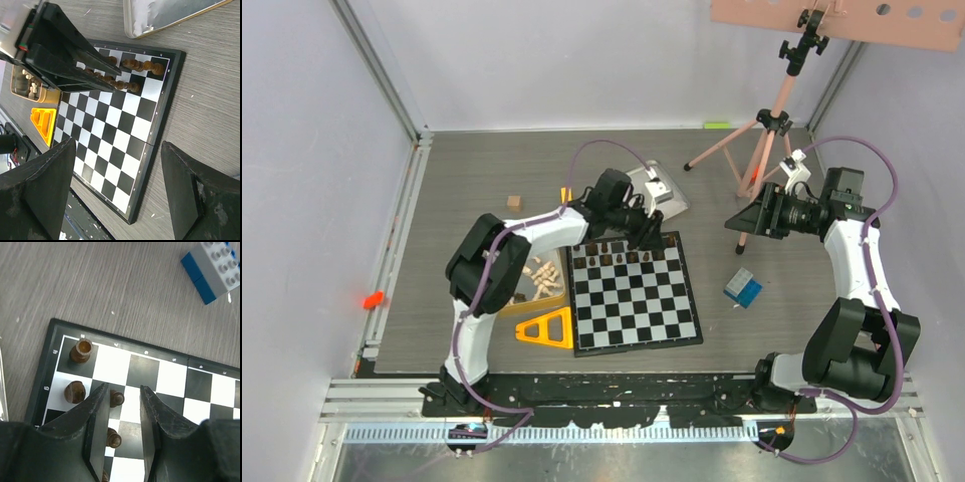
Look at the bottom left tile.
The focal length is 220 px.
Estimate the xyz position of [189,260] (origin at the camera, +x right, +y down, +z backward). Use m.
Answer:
(0.083, -0.120, -0.253)

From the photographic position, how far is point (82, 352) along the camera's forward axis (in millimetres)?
168

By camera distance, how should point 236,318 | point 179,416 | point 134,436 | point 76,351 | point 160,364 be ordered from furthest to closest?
point 236,318 > point 160,364 > point 134,436 > point 76,351 > point 179,416

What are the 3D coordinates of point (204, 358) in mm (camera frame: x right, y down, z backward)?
(101, -4, -253)

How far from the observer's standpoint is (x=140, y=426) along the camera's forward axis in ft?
0.655

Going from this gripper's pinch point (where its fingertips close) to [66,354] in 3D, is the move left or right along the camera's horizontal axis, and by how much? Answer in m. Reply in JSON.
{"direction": "left", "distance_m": 0.049}

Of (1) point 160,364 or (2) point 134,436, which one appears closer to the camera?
(2) point 134,436

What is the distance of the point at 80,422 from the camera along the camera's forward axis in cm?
8.3

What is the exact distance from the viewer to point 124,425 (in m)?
0.195

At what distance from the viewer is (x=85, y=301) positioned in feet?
0.726

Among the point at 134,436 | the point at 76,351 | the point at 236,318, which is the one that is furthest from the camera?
the point at 236,318

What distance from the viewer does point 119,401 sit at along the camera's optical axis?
192mm

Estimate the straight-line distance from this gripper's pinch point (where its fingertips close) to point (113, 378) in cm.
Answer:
5.2

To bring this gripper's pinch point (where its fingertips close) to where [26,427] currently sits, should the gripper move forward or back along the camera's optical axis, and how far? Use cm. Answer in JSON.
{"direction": "back", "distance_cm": 11.2}

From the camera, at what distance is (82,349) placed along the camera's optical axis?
0.553 feet

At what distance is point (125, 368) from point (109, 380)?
0.019m

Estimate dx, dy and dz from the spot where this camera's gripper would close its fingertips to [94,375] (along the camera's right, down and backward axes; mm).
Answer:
(-25, -7, -46)

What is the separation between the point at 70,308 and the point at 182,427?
175 mm

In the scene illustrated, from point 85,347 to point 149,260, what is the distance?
149 millimetres

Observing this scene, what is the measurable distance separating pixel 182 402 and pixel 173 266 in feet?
0.537

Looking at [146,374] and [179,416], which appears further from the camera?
[146,374]

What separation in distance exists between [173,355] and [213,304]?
0.341 feet

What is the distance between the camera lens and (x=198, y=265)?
24.6 cm

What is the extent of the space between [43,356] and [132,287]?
0.123 metres

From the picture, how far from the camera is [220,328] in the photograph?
0.267m

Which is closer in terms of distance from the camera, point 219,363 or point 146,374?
point 146,374

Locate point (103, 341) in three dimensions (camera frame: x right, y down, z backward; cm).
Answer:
(-1.5, -1.9, -20.4)
